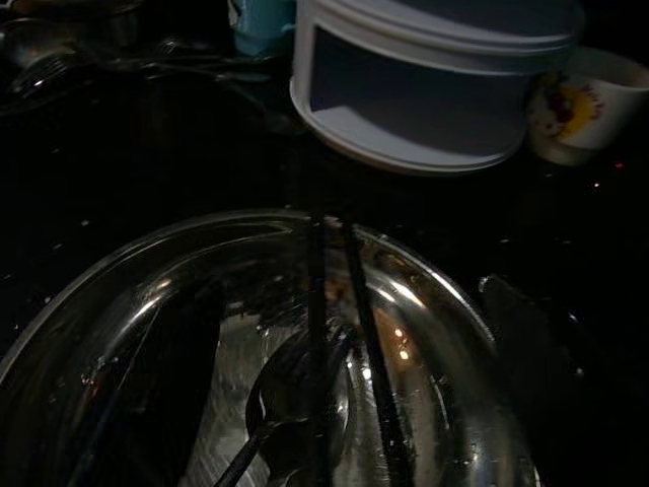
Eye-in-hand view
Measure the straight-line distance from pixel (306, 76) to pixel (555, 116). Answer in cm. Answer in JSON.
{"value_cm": 22.6}
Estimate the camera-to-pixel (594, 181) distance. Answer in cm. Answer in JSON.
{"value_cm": 37.8}
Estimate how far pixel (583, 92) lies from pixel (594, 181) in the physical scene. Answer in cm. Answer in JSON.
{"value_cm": 8.2}
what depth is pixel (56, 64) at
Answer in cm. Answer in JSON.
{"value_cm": 40.8}
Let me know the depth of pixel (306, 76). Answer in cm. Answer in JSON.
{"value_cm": 37.7}
